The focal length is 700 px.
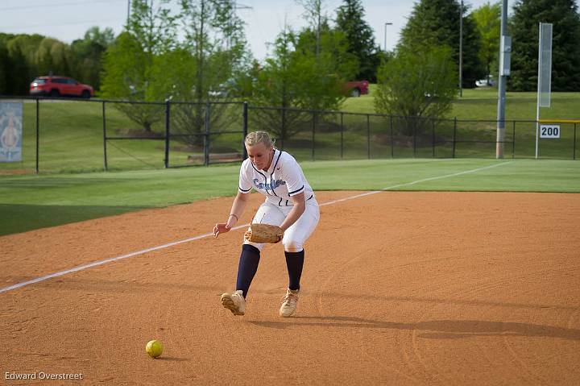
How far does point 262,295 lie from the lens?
23.5ft

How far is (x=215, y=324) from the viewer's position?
6.05 meters

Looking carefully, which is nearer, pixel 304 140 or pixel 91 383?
pixel 91 383

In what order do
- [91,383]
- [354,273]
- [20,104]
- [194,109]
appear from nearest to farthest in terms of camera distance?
1. [91,383]
2. [354,273]
3. [20,104]
4. [194,109]

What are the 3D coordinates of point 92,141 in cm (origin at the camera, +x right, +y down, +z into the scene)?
(-1225, -319, 4350)

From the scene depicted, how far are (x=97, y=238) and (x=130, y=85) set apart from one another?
4001cm

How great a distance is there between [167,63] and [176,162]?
11274mm

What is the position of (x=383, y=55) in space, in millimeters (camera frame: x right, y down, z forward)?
(7821, -11579, 59031)

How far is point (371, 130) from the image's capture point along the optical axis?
187 ft

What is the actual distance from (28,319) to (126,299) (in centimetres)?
100

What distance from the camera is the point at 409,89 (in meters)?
53.5

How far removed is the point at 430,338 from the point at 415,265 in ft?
9.67

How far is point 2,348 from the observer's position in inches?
208

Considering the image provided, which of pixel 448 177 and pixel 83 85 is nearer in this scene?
pixel 448 177

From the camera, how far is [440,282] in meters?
7.60

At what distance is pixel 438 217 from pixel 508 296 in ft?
18.7

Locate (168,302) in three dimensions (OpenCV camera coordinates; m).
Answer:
(-1.17, 1.05, 6.76)

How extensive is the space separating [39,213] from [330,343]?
9269mm

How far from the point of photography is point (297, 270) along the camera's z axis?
6.49m

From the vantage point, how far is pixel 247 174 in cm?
644

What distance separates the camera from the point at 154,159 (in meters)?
35.4

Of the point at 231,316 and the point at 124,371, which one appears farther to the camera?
the point at 231,316

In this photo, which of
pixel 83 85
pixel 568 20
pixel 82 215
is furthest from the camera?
pixel 568 20
